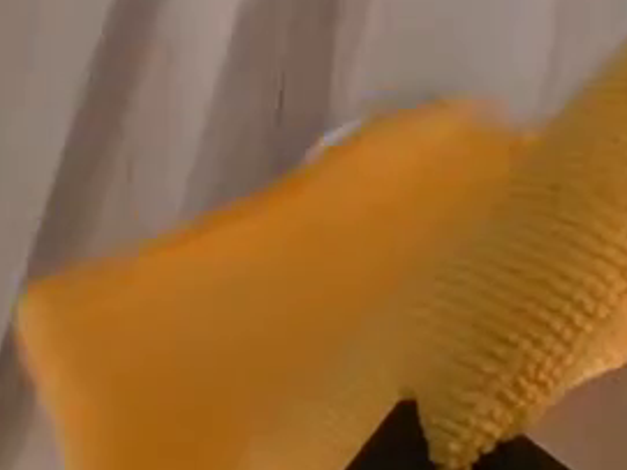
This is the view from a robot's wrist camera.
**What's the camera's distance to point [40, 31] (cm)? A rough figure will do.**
27 centimeters

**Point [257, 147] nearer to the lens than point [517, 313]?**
No

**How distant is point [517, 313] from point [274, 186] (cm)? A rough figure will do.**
16 centimeters

